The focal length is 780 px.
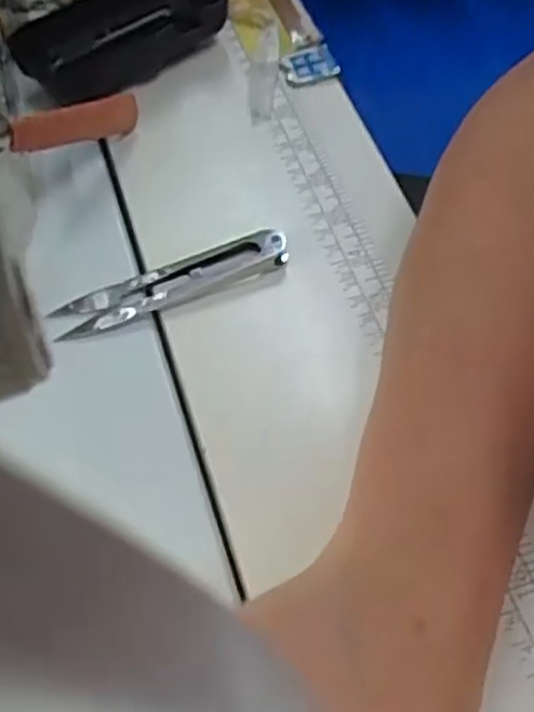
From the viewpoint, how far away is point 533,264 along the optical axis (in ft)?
0.865

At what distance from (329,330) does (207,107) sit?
15.2 cm

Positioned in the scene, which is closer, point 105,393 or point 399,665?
point 399,665

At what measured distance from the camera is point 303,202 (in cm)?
36.3

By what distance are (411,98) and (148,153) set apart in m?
0.468

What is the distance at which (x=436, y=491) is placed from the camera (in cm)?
22.4

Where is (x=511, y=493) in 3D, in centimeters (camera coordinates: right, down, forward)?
(7.4, 4.2, 23.2)

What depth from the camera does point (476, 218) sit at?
274mm

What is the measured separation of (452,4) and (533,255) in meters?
0.610

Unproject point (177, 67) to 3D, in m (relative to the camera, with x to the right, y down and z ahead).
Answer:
(-0.046, -0.147, 0.416)

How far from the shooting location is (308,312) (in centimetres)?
32.6

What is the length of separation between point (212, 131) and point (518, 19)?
540mm

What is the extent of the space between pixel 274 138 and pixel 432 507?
229 millimetres

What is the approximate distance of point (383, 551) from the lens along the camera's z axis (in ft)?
0.707

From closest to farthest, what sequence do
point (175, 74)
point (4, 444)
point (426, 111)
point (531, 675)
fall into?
point (531, 675)
point (4, 444)
point (175, 74)
point (426, 111)

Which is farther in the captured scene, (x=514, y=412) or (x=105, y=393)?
(x=105, y=393)

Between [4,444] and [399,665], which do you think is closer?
[399,665]

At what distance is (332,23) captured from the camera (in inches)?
28.48

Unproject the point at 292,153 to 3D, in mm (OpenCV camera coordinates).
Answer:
(12, -95, 383)

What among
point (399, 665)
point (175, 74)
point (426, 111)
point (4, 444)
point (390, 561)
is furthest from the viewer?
point (426, 111)

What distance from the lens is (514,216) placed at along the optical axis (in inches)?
10.60

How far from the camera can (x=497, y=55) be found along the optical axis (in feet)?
2.688

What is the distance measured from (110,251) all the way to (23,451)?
0.096m
